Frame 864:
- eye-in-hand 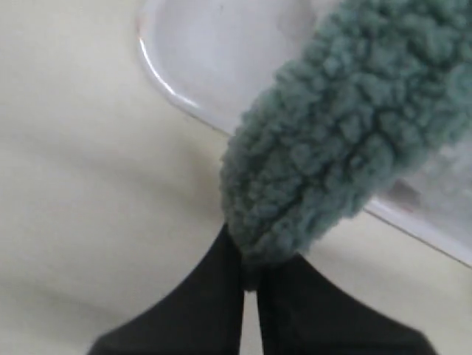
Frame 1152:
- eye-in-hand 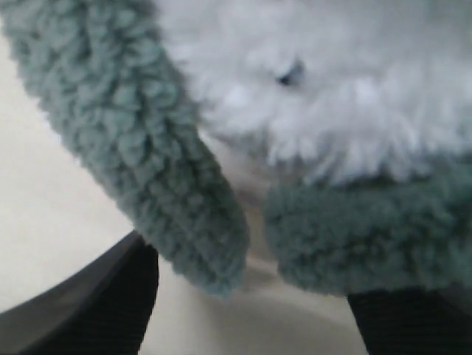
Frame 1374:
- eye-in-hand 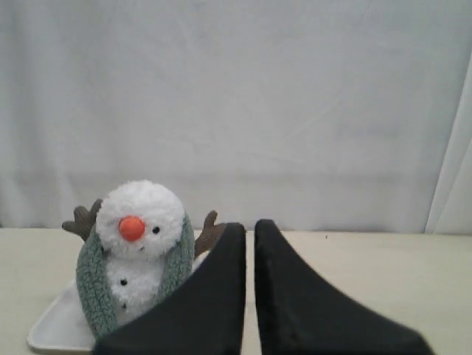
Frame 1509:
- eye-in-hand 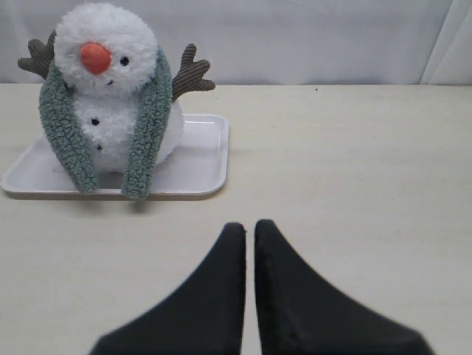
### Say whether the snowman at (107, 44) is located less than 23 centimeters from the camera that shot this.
no

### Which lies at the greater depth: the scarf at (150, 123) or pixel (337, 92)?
pixel (337, 92)

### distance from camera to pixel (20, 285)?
32.1 centimeters

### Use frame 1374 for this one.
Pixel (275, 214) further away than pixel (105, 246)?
yes

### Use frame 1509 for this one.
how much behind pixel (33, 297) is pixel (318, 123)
25.9 centimeters

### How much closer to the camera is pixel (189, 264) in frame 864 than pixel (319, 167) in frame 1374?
55.3 centimeters

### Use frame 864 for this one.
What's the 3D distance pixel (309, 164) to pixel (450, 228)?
12.7 centimeters

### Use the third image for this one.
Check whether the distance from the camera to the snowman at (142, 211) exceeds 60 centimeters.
no

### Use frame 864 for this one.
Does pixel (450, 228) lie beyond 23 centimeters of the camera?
no

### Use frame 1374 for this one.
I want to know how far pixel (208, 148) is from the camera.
70.7 centimeters

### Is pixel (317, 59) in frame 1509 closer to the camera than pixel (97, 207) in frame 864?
no

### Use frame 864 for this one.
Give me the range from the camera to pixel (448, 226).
17.0 centimeters

